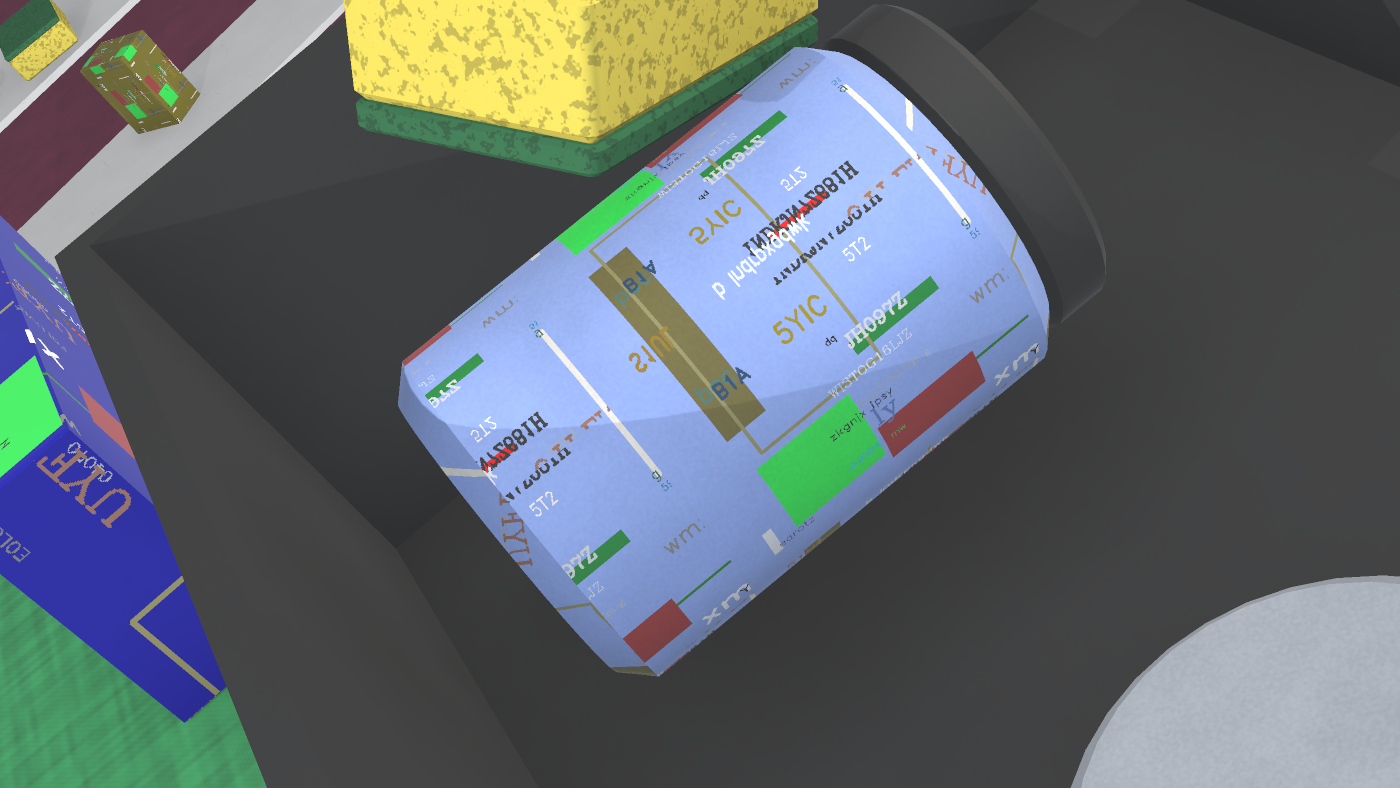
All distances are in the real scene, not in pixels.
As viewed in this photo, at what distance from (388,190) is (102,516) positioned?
0.108 meters

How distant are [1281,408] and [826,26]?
0.559 ft

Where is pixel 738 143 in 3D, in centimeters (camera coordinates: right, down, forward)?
(0.7, -4.7, 36.0)

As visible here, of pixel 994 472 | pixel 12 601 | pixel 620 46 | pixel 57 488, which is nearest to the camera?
pixel 620 46

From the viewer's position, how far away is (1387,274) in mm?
386

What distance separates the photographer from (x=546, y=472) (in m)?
0.342

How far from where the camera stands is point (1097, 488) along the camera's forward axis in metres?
0.388

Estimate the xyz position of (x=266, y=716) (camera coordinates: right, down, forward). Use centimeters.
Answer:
(-6.4, 4.8, 28.2)

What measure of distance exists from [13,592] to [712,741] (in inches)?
11.73

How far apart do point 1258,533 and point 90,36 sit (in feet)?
6.038

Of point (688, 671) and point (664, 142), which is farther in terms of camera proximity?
point (664, 142)

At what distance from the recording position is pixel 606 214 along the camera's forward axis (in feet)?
1.204

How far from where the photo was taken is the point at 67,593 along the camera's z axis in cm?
47.4

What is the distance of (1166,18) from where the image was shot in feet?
1.574

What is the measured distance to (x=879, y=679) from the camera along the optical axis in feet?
1.263

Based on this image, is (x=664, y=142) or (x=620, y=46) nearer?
(x=620, y=46)

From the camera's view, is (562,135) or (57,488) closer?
(562,135)

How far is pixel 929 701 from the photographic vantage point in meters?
0.374

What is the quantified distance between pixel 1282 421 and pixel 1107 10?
160 mm

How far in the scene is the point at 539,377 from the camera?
0.347m

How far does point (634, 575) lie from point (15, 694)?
28.9 centimetres

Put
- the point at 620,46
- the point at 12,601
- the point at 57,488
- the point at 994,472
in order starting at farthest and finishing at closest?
1. the point at 12,601
2. the point at 57,488
3. the point at 994,472
4. the point at 620,46

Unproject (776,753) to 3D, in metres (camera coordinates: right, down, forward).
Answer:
(0.015, 0.073, 0.386)
